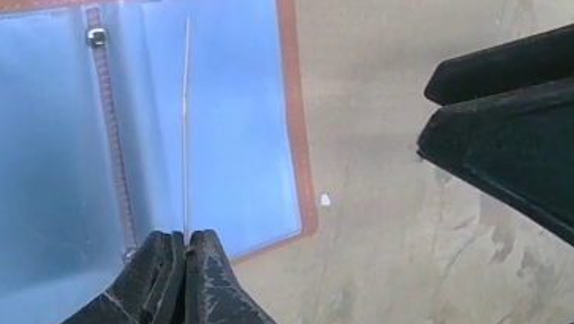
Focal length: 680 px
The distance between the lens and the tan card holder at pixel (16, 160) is 0.19 m.
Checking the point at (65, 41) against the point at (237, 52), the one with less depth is the point at (65, 41).
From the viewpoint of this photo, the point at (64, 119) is 0.20 m away.
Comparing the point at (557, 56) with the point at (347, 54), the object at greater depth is the point at (347, 54).
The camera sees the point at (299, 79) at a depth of 0.26 m.
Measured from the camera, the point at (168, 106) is 0.22 m away.
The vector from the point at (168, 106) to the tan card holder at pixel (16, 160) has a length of 0.05 m.
